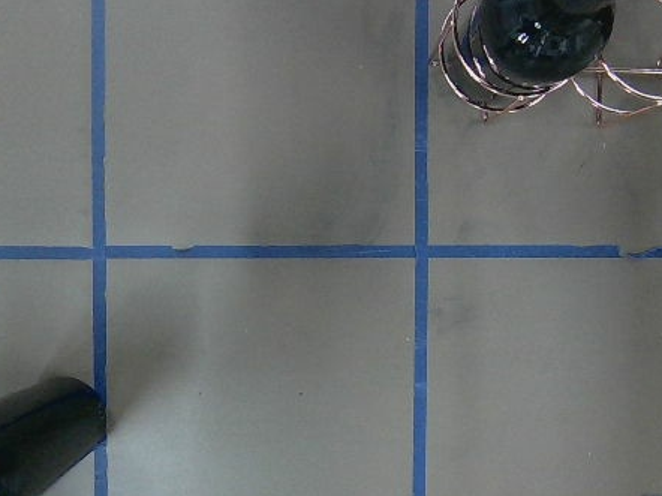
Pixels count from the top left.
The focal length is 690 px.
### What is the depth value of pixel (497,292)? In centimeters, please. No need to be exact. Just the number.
53

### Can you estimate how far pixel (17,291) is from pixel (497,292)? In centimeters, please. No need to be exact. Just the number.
37

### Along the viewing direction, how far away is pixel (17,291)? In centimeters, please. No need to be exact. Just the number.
54

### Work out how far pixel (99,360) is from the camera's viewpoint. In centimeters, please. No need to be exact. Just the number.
54

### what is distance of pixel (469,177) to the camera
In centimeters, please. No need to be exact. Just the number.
53

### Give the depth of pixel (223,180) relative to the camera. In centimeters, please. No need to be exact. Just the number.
53

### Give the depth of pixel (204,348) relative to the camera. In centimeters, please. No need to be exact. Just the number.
54

